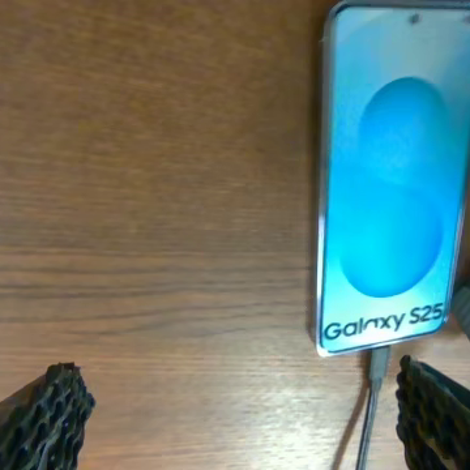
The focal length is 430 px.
**what in-plane offset gets the end effector aligned with the phone @ 404,47 in the wrist cam view
Use a full sentence.**
The horizontal and vertical correction to target the phone @ 404,47 is 2.4 inches to the right and 2.6 inches up.

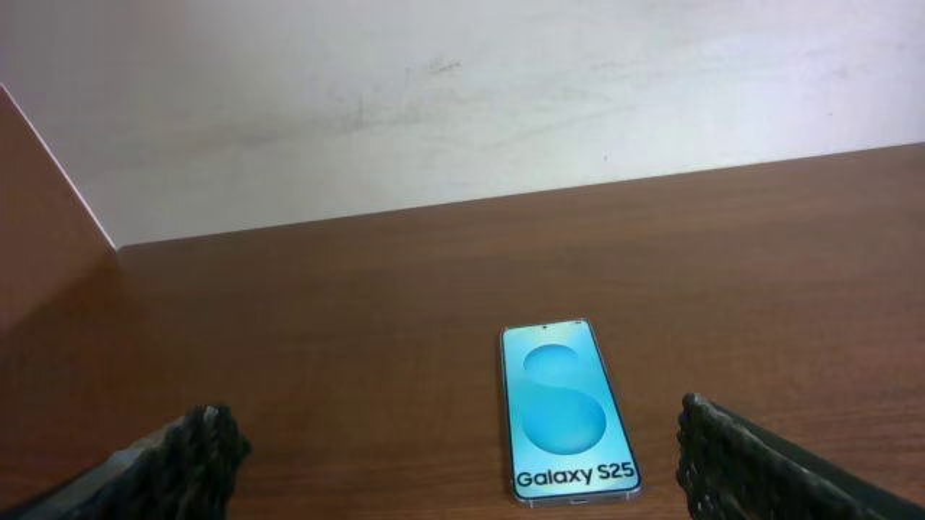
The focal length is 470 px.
**what in-plane offset gets the end effector aligned with the phone @ 573,461 in the wrist cam view
Use a full sentence.**
The horizontal and vertical correction to target the phone @ 573,461 is 2.5 inches to the right and 5.9 inches down.

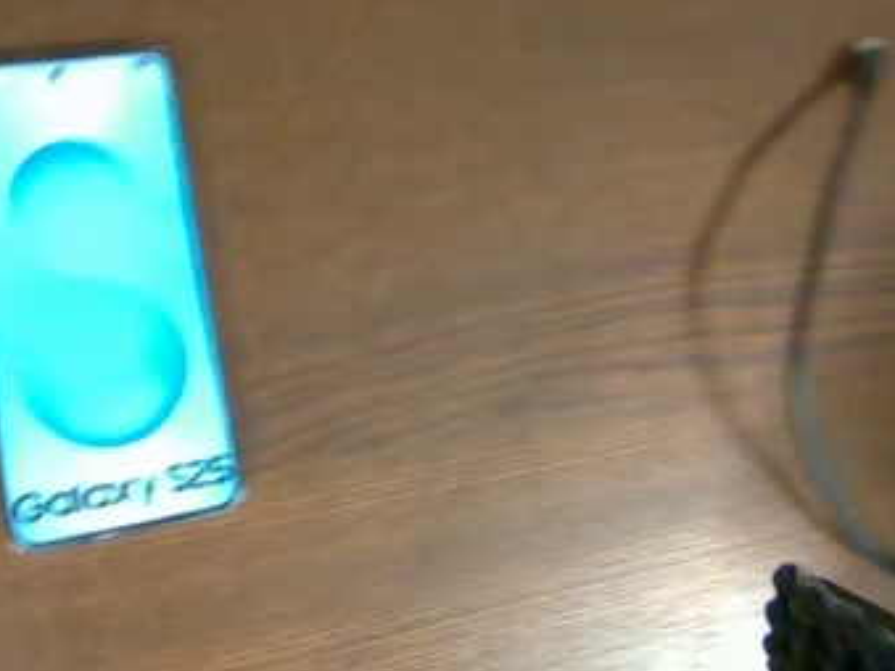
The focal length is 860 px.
**what in-plane offset gets the end effector aligned with the phone @ 64,141 in the wrist cam view
Use a full sentence.**
The horizontal and vertical correction to target the phone @ 64,141 is 3.8 inches to the left and 0.2 inches up.

